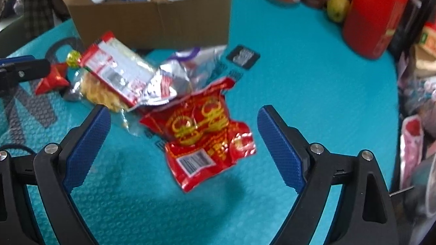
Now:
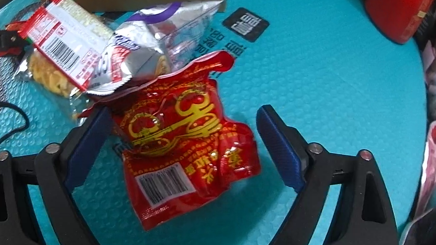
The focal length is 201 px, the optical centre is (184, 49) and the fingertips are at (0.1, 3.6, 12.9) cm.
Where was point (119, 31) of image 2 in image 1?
[162, 67]
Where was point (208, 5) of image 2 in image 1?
[217, 49]
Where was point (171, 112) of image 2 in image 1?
[198, 115]
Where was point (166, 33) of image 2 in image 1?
[190, 68]
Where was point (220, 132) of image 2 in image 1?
[227, 128]
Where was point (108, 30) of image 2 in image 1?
[148, 64]
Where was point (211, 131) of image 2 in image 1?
[222, 126]
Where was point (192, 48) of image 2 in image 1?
[206, 77]
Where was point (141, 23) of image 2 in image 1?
[176, 62]
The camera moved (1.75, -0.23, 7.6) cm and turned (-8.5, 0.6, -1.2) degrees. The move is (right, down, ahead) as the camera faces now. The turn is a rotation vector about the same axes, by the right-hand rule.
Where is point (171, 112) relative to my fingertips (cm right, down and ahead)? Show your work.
In image 1: (198, 115)
Lens distortion: small
Corrected for the turn = (198, 115) rotated by (8.5, -0.6, 1.2) degrees = (194, 83)
Parallax in y = 83 - 112 = -29 px
Pixels from centre = 83 - 49 = 34 px
Depth = (focal length × move down - pixels from centre × move ahead) / parallax = (201 × (-0.23) - 34 × 7.6) / (-29) = (-46.23 - 258.4) / (-29) = -304.63 / (-29) = 10.5 cm
Right of the camera = (x - centre x) × depth / focal length = (171 - 184) × 10.5 / 201 = -0.7 cm
Down from the camera = (y - centre y) × depth / focal length = (112 - 49) × 10.5 / 201 = 3.3 cm
Offset = (right, down, depth) - fingertips = (-0.7, 3.3, 10.5) - (0.1, 3.6, 12.9) = (-0.8, -0.3, -2.4) cm
Between the fingers? yes
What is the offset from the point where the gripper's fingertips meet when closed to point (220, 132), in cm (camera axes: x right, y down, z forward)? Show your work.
In image 1: (227, 128)
Lens distortion: small
Corrected for the turn = (227, 128) rotated by (8.5, -0.6, 1.2) degrees = (222, 96)
Parallax in y = 96 - 132 = -36 px
Pixels from centre = 96 - 49 = 47 px
Depth = (focal length × move down - pixels from centre × move ahead) / parallax = (201 × (-0.23) - 47 × 7.6) / (-36) = (-46.23 - 357.2) / (-36) = -403.43 / (-36) = 11.2 cm
Right of the camera ≈ 2.1 cm
Down from the camera ≈ 5.0 cm
Offset = (right, down, depth) - fingertips = (2.1, 5.0, 11.2) - (0.1, 3.6, 12.9) = (2.0, 1.4, -1.7) cm
Between the fingers? maybe
